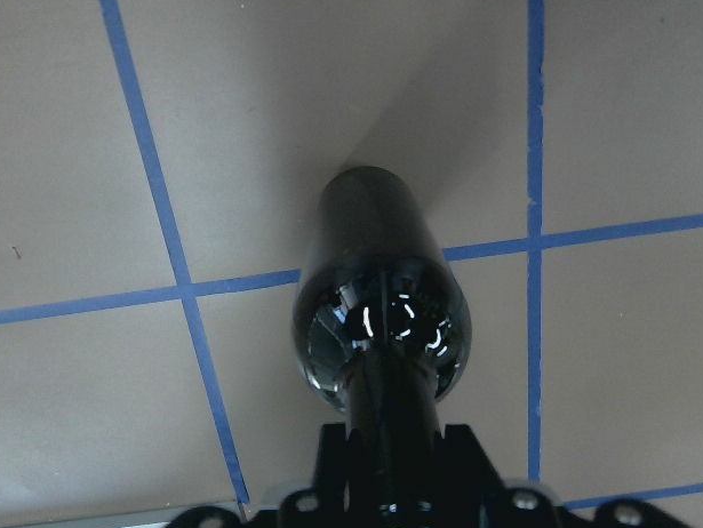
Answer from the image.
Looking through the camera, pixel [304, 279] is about 212 millimeters away.
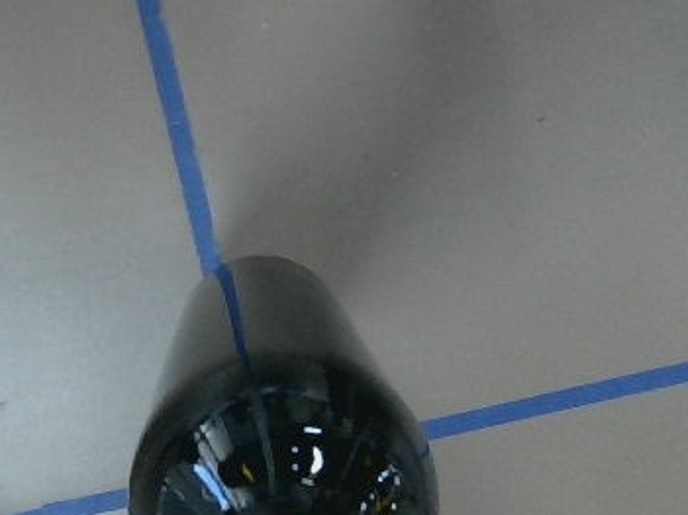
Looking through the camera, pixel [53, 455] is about 403 millimeters away.
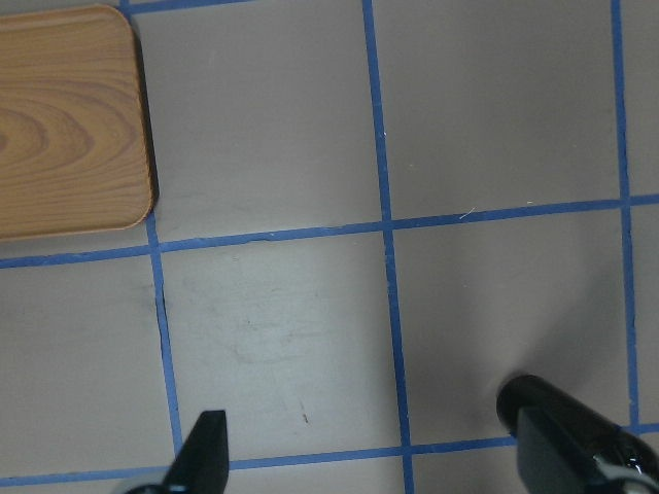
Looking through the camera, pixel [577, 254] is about 486 millimeters away.
